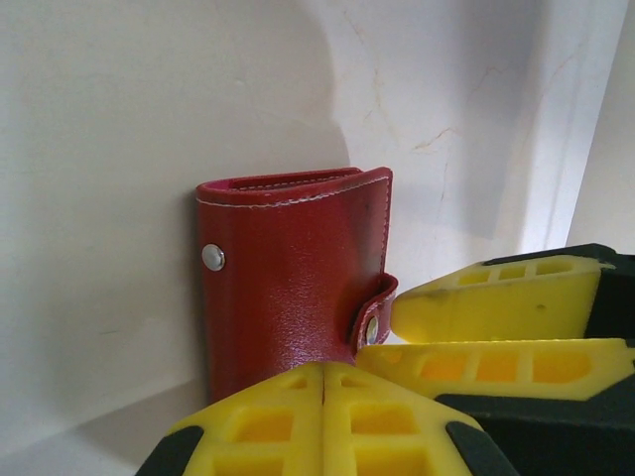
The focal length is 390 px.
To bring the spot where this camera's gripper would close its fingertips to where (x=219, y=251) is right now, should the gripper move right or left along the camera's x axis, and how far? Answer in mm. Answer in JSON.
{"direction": "left", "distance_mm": 24}

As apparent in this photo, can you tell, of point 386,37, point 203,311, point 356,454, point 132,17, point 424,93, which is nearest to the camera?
point 356,454

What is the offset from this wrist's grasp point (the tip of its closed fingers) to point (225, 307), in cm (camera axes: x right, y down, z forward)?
(-2.4, -1.8, 0.1)

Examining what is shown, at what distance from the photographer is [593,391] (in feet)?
0.221

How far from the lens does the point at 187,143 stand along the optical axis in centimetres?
9.4

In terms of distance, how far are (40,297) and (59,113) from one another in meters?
0.037

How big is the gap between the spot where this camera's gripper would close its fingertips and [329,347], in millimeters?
20

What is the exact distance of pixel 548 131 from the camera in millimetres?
338

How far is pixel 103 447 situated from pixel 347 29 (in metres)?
0.138

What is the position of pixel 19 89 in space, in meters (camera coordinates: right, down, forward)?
(-0.052, -0.026, 0.068)

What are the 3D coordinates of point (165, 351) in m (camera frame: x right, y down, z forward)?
(-0.040, 0.030, 0.102)

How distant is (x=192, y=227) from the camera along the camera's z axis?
0.328 feet

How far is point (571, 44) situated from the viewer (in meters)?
0.330

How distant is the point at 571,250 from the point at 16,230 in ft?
0.497

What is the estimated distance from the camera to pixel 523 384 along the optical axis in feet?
0.245

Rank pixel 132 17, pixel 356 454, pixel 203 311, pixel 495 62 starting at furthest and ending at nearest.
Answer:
1. pixel 495 62
2. pixel 203 311
3. pixel 132 17
4. pixel 356 454

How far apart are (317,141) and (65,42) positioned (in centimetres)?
7.3

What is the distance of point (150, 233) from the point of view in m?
0.092

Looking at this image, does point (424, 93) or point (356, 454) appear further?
point (424, 93)

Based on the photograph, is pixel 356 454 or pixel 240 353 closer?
pixel 356 454

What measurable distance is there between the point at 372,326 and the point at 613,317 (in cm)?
6.8

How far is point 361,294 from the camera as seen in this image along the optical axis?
123 millimetres

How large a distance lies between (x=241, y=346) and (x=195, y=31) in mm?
75

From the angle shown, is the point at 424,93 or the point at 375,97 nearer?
the point at 375,97

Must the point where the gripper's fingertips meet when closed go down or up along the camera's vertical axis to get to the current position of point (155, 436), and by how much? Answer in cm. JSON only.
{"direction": "down", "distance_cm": 2.0}

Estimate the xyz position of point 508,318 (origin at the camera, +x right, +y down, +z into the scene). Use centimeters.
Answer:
(6.0, 2.6, 12.2)

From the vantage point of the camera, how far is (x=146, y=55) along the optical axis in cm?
8.2
